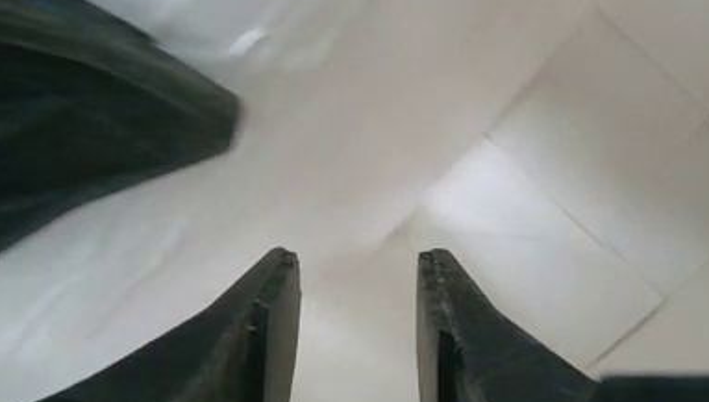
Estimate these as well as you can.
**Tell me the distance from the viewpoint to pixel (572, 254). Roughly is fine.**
35 cm

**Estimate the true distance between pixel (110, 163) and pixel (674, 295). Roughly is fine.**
29 cm

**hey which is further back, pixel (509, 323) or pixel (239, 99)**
pixel (239, 99)

